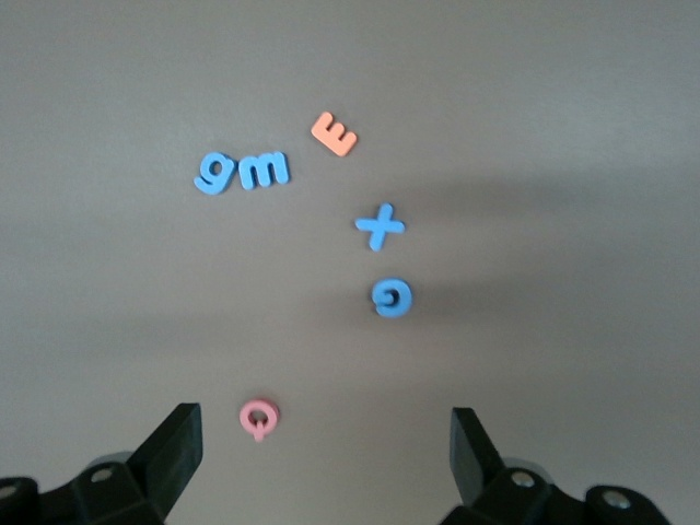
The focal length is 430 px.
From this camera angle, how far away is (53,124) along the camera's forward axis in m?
0.328

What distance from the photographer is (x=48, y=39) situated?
0.316 m

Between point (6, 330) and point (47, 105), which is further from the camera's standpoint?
point (6, 330)

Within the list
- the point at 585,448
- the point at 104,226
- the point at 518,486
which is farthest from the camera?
the point at 585,448

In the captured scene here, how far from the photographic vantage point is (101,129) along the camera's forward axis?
1.077ft

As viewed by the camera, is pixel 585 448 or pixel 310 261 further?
pixel 585 448

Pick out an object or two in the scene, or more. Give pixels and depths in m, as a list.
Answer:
- pink letter (259, 416): 0.378 m

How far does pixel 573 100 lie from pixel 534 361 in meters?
0.213

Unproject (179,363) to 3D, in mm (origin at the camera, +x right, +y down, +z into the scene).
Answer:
(-151, 84, 368)

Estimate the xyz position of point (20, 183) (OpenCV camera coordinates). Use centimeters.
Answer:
(-26.8, -6.7, 33.8)

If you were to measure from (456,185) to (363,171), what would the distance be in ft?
0.243

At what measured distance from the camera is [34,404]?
378mm

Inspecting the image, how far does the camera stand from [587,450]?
38.0 centimetres

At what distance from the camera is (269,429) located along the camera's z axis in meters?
0.374

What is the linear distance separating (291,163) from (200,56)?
103 mm

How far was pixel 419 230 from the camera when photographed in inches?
13.46

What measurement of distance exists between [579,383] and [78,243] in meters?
0.441

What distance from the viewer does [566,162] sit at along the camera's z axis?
32.9cm
